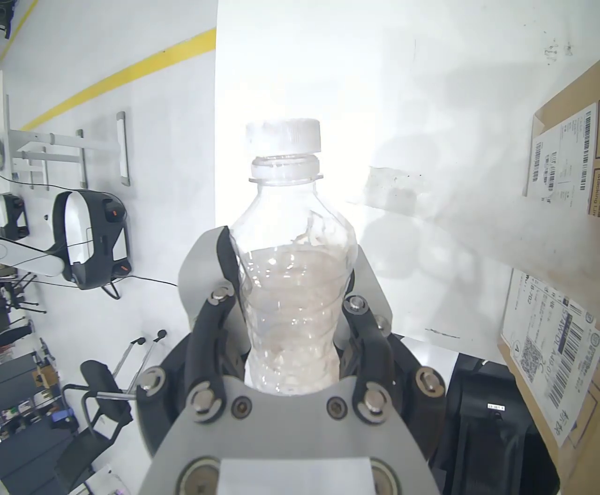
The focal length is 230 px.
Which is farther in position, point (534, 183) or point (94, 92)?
point (94, 92)

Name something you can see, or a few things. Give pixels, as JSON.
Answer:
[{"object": "clear plastic bottle", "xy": [283, 186]}]

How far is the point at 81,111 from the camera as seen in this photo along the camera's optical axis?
1656 millimetres

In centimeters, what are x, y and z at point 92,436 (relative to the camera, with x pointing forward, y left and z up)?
(117.0, 116.6, -108.2)

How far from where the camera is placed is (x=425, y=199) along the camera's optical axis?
9.51 inches

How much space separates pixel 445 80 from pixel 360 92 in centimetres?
8.6

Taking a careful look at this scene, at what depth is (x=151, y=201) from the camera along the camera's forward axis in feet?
4.708

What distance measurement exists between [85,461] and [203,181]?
1.712 meters

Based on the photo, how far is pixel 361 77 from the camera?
24.7cm

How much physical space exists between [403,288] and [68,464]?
2.001 metres

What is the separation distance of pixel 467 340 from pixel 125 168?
6.345 ft

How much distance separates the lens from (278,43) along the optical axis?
0.922 ft

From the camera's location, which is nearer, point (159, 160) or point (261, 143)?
point (261, 143)

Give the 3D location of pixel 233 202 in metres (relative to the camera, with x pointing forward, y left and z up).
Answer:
(0.365, 0.095, 0.079)

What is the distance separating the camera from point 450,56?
0.205m

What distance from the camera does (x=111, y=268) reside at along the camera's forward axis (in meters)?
1.570

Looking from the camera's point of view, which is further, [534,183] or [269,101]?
[269,101]

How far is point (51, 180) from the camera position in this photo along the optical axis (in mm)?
2129
